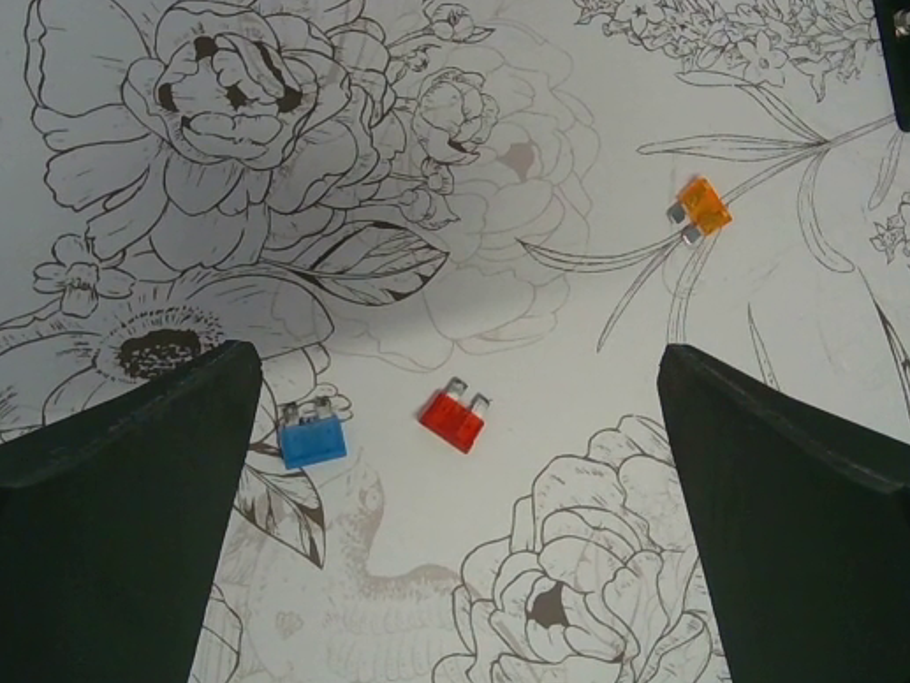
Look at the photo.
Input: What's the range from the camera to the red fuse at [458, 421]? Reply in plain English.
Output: Close to 9 in.
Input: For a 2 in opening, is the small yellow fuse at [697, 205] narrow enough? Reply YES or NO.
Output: YES.
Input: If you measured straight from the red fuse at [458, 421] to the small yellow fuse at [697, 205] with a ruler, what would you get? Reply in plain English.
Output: ~5 in
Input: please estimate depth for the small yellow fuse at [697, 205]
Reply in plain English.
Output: Roughly 10 in.
